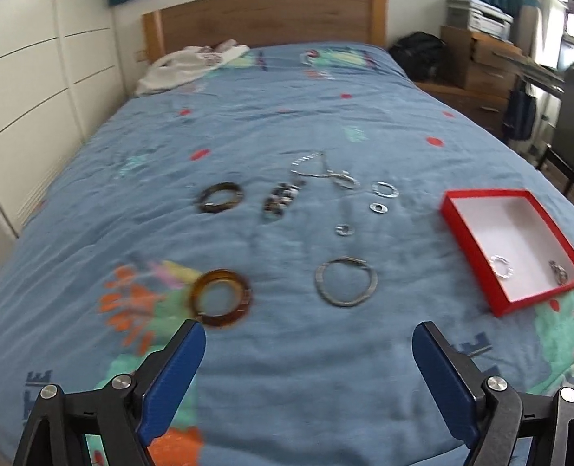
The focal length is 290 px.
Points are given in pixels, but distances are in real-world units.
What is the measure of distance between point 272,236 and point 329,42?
1.53m

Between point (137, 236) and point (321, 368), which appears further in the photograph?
point (137, 236)

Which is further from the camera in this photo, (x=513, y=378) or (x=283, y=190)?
(x=283, y=190)

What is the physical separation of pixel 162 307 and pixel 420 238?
35.5cm

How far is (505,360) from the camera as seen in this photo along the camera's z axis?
229mm

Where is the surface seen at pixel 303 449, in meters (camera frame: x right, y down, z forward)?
(0.010, 0.192, 0.201)

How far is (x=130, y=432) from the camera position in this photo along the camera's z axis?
49 mm

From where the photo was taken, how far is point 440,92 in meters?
1.46

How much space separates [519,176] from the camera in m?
0.48

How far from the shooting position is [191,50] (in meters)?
1.28

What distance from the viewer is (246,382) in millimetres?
255

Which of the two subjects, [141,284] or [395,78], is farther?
[395,78]

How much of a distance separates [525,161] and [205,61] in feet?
4.69

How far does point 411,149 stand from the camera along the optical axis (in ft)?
1.90

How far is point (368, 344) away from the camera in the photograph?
0.900ft

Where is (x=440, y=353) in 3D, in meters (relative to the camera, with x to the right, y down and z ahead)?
(0.050, 0.040, 0.079)

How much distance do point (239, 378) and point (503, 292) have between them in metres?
0.31

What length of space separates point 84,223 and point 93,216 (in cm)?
2.4

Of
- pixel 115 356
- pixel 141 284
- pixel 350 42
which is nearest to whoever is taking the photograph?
pixel 115 356

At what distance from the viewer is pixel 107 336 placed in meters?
0.30

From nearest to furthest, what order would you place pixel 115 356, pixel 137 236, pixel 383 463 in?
1. pixel 383 463
2. pixel 115 356
3. pixel 137 236

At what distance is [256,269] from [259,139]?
14.84 inches

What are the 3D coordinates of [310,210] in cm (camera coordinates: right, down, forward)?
(3.5, -3.4, 43.1)
